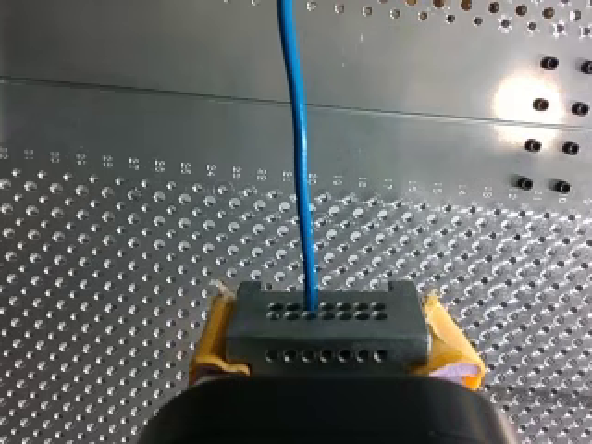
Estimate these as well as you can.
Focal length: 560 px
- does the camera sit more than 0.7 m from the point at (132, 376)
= no
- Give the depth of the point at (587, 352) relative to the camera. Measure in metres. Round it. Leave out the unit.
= 0.48
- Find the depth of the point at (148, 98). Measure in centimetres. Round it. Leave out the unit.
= 43
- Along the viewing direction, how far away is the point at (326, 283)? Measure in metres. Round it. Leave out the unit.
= 0.47
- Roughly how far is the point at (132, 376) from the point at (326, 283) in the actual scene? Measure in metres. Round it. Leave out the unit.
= 0.19
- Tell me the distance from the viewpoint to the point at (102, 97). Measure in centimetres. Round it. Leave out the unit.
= 43
